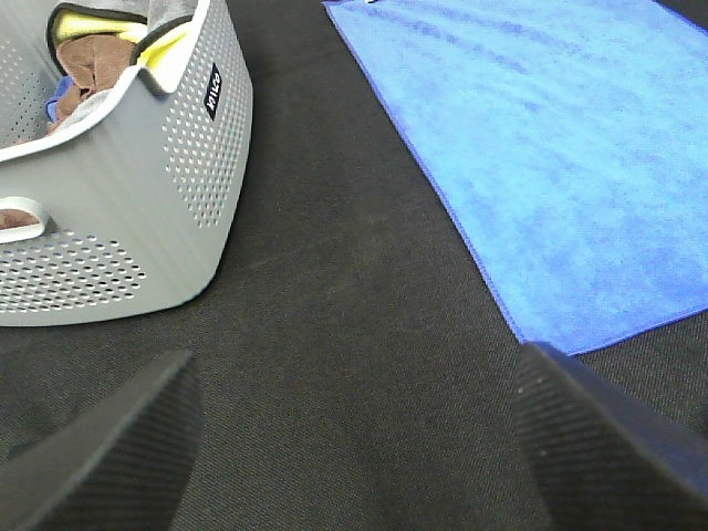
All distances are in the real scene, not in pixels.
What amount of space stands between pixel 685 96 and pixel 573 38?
0.143 metres

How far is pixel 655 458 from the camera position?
74 mm

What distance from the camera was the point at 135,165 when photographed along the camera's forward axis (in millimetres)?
350

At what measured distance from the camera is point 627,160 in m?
0.476

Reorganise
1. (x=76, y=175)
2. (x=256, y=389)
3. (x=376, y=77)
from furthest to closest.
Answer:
1. (x=376, y=77)
2. (x=256, y=389)
3. (x=76, y=175)

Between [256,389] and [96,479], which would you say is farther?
[256,389]

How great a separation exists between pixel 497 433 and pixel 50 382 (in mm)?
339

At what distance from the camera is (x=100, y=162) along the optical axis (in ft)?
1.078

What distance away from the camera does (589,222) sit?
0.441m

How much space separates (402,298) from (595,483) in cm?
33.9

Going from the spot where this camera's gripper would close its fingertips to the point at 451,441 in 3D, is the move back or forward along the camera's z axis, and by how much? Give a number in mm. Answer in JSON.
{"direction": "forward", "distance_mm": 230}

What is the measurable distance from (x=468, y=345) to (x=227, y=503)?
0.191 meters

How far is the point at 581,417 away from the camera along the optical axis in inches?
3.58

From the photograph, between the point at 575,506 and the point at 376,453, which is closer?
the point at 575,506

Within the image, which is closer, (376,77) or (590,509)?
(590,509)

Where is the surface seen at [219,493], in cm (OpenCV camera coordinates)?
(-8.5, 16.3, 35.4)

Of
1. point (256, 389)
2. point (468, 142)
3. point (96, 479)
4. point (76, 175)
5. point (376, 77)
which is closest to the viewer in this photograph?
point (96, 479)

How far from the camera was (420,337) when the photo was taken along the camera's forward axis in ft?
1.318

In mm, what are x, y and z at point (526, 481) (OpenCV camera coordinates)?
(104, 143, 329)

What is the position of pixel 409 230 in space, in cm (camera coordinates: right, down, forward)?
(5.0, -0.9, 46.9)

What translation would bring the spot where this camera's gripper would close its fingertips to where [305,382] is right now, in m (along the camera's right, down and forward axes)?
(-0.033, 0.070, 0.273)

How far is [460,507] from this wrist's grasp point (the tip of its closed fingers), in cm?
24.9

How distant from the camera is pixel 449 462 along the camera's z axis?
0.342 m

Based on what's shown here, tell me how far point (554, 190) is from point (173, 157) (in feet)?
1.021

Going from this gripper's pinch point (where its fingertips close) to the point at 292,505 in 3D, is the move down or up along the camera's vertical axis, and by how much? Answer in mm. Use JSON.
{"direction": "down", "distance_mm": 132}

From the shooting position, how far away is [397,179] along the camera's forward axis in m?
0.512

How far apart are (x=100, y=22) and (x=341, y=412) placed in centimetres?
47.4
